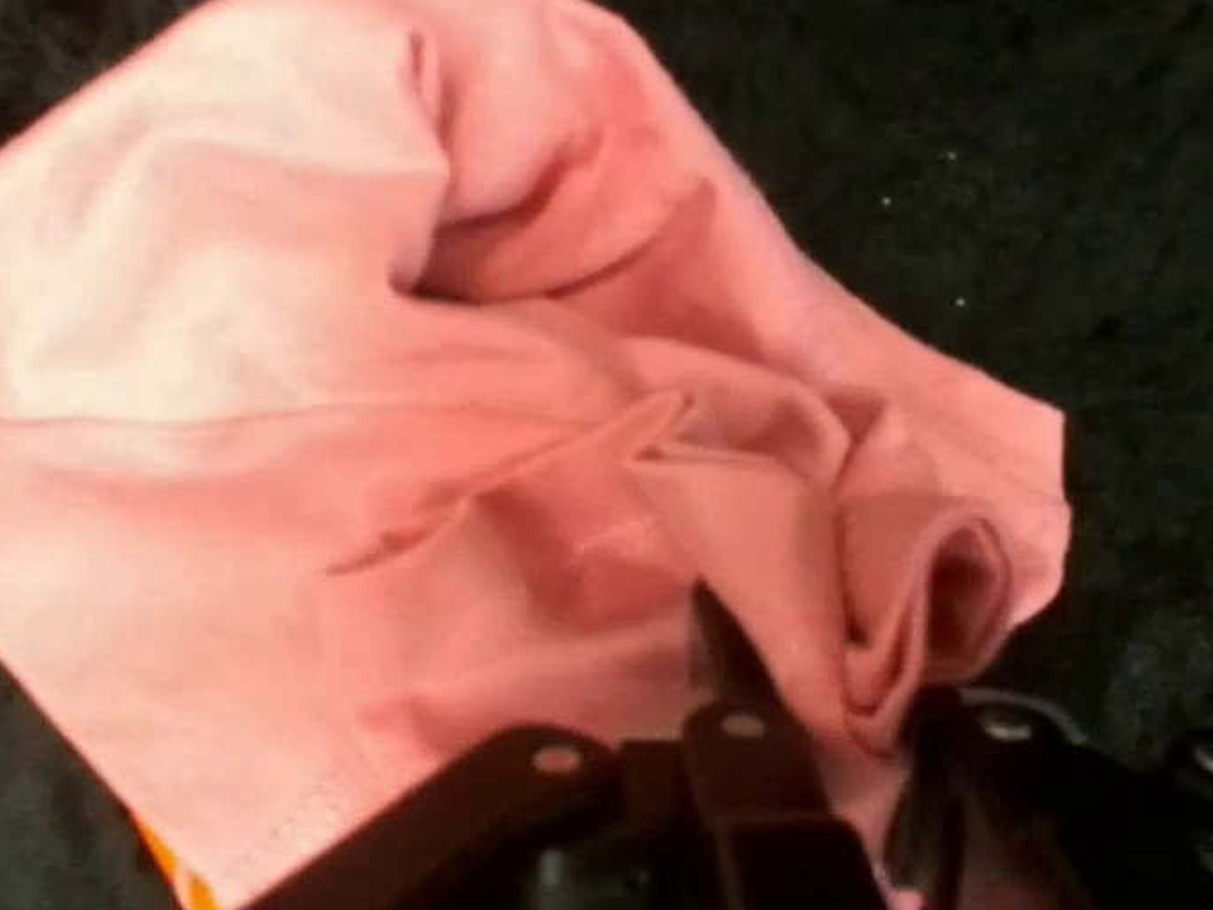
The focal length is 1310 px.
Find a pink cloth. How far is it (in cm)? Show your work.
Pixel: (368, 368)
Endpoints: (137, 810), (727, 155)
Size in pixels = sqrt((727 - 137)^2 + (810 - 155)^2) = 882 px
Actual size: about 11.6 cm
Depth = focal length * actual size / size in pixels = 1310 * 11.6 / 882 = 17.2 cm
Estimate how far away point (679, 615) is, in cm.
15.3
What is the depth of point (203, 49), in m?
0.159
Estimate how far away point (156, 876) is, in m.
0.212
